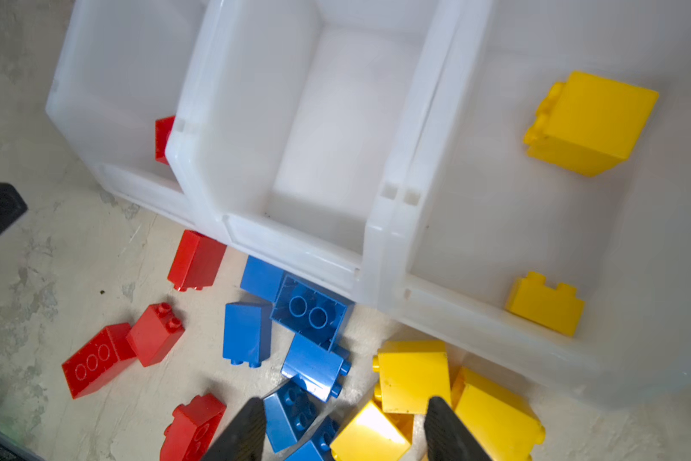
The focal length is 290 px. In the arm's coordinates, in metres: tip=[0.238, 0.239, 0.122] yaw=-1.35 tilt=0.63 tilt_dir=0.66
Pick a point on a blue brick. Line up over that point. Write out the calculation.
Blue brick: at (246, 345)
Where the gripper would land: (384, 356)
Error right in the picture ≈ -0.107 m
Error up in the picture ≈ -0.002 m
Picture right, in the arm's axes = (cos(yaw), sin(yaw)) = (cos(-1.35), sin(-1.35)) = (0.219, -0.976)
Picture up, in the arm's axes = (-sin(yaw), cos(yaw)) = (0.976, 0.219)
Move = error right · picture right + error up · picture up = -0.107 · (0.219, -0.976) + (-0.002) · (0.976, 0.219) = (-0.025, 0.104) m
New position = tip + move = (0.238, 0.239) + (-0.025, 0.104) = (0.213, 0.343) m
Distance to move = √((-0.025)² + 0.104²) = 0.107 m
Lined up before the move (within 0.02 m)? 0.107 ≥ 0.02, so no
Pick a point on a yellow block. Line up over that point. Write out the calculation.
Yellow block: at (582, 134)
Where the gripper would land: (384, 356)
Error right in the picture ≈ 0.103 m
Error up in the picture ≈ 0.109 m
Picture right, in the arm's axes = (cos(yaw), sin(yaw)) = (cos(-1.35), sin(-1.35)) = (0.219, -0.976)
Picture up, in the arm's axes = (-sin(yaw), cos(yaw)) = (0.976, 0.219)
Move = error right · picture right + error up · picture up = 0.103 · (0.219, -0.976) + 0.109 · (0.976, 0.219) = (0.129, -0.077) m
New position = tip + move = (0.238, 0.239) + (0.129, -0.077) = (0.367, 0.162) m
Distance to move = √(0.129² + (-0.077)²) = 0.150 m
Lined up before the move (within 0.02 m)? 0.150 ≥ 0.02, so no
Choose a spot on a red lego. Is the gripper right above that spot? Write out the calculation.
Red lego: at (189, 434)
Where the gripper would land: (384, 356)
Error right in the picture ≈ -0.142 m
Error up in the picture ≈ -0.058 m
Picture right, in the arm's axes = (cos(yaw), sin(yaw)) = (cos(-1.35), sin(-1.35)) = (0.219, -0.976)
Picture up, in the arm's axes = (-sin(yaw), cos(yaw)) = (0.976, 0.219)
Move = error right · picture right + error up · picture up = -0.142 · (0.219, -0.976) + (-0.058) · (0.976, 0.219) = (-0.088, 0.126) m
New position = tip + move = (0.238, 0.239) + (-0.088, 0.126) = (0.150, 0.365) m
Distance to move = √((-0.088)² + 0.126²) = 0.154 m
Lined up (within 0.02 m)? 0.154 ≥ 0.02, so no
